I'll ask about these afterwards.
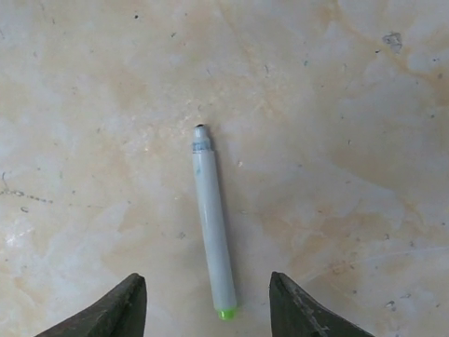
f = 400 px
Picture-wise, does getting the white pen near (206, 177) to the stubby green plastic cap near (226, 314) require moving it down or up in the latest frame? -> Down
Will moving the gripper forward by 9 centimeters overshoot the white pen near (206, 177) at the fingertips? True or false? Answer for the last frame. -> True
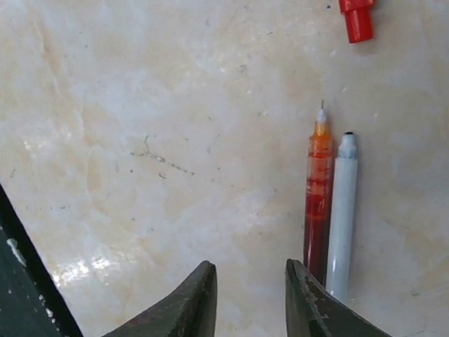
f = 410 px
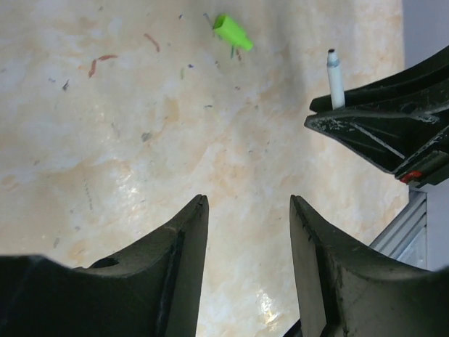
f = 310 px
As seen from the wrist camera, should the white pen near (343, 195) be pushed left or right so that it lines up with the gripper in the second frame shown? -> Left
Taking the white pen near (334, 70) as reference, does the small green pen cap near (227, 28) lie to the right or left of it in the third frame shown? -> Left
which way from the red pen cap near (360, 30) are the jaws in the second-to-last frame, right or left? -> Left
